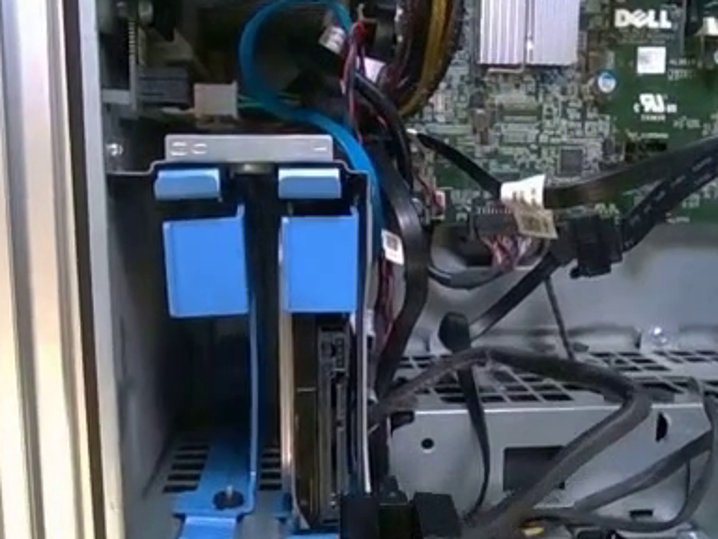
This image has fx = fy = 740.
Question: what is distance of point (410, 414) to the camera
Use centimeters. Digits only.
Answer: 26.8

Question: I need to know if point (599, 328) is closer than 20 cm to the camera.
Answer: no

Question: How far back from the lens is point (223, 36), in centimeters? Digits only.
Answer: 26.9

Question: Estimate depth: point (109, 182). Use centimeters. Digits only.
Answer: 18.5

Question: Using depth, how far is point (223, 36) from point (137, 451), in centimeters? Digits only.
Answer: 14.9

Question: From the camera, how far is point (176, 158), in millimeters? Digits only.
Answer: 193

